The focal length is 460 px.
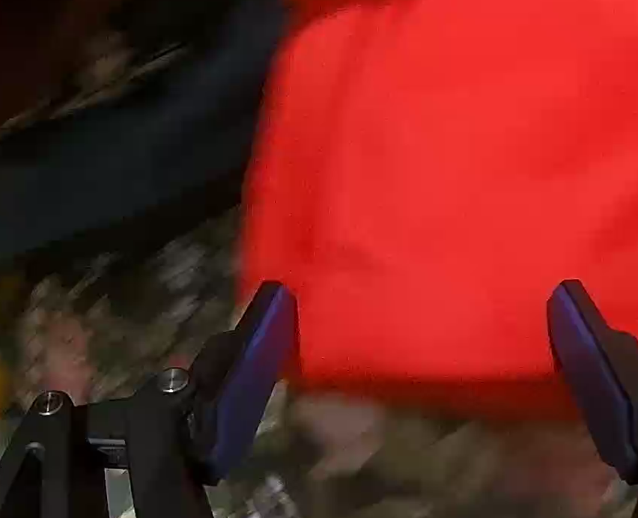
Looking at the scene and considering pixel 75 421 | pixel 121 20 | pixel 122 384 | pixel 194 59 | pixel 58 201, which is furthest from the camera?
pixel 122 384

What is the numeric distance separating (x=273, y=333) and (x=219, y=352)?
16 millimetres

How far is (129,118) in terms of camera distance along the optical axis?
0.130 m

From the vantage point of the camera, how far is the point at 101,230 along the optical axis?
0.599 ft

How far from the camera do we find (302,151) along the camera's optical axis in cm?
11.8

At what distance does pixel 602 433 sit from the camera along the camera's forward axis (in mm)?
67

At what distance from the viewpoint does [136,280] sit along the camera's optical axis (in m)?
0.224

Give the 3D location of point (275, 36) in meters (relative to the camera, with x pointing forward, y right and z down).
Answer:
(0.121, -0.015, -0.063)

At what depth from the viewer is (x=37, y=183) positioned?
14.1cm

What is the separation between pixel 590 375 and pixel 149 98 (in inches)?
5.35

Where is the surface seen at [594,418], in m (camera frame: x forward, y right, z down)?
(0.071, 0.049, 0.033)

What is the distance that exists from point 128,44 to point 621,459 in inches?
5.76

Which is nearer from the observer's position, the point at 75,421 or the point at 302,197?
the point at 75,421

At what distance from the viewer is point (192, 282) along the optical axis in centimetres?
21.8

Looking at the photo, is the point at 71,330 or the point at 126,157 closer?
the point at 126,157

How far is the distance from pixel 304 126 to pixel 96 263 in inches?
6.74

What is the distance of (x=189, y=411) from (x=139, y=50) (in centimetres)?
9.6

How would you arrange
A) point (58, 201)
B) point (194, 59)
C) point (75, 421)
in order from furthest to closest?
point (58, 201) > point (194, 59) > point (75, 421)

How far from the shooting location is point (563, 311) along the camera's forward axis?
9.0cm

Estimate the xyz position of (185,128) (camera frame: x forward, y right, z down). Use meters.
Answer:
(0.132, -0.042, -0.038)

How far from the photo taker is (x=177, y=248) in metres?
0.225

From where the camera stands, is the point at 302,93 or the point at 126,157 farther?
the point at 126,157

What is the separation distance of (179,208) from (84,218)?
4.0 cm
